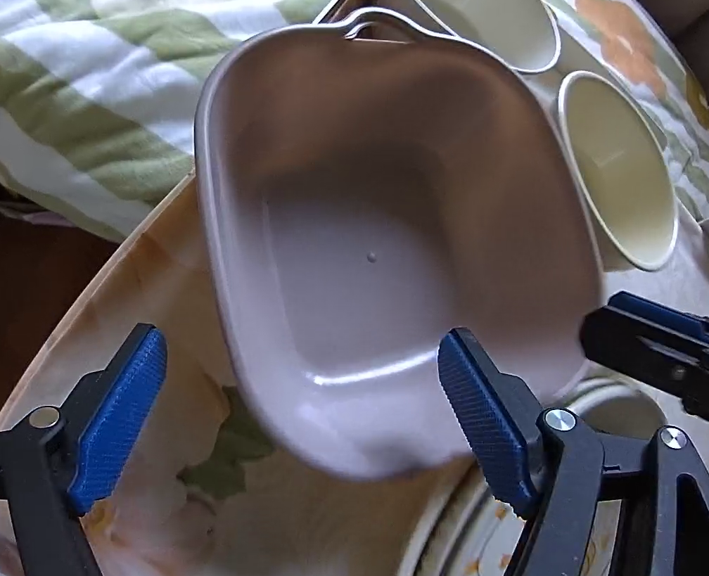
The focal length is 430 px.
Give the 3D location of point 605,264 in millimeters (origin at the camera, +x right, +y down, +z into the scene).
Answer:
(131, -7, 199)

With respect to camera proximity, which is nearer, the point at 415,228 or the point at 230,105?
the point at 230,105

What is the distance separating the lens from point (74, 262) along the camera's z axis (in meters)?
0.746

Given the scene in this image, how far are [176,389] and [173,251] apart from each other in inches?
2.11

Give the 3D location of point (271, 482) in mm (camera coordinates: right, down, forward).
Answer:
(-31, 79, 161)

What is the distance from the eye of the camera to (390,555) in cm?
17.3

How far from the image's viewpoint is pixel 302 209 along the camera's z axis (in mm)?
183

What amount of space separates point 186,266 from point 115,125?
0.945 feet

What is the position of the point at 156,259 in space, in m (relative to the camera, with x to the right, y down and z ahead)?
(-0.073, -0.009, 0.150)

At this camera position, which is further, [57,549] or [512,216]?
[512,216]

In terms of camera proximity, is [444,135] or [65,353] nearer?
[65,353]

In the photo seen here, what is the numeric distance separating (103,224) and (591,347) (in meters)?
0.454

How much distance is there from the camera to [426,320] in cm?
19.8

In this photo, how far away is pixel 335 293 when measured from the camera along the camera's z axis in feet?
0.601

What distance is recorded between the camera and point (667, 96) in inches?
29.35

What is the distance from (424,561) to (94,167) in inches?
16.62

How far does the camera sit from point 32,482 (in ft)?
0.176

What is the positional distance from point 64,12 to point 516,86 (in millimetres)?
459

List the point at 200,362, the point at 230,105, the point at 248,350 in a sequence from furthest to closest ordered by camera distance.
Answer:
the point at 200,362
the point at 230,105
the point at 248,350

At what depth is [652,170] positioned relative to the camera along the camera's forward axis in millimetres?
225

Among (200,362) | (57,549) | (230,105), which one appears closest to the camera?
(57,549)

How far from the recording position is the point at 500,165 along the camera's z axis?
18.6cm

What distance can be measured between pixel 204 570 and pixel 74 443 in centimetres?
11.6
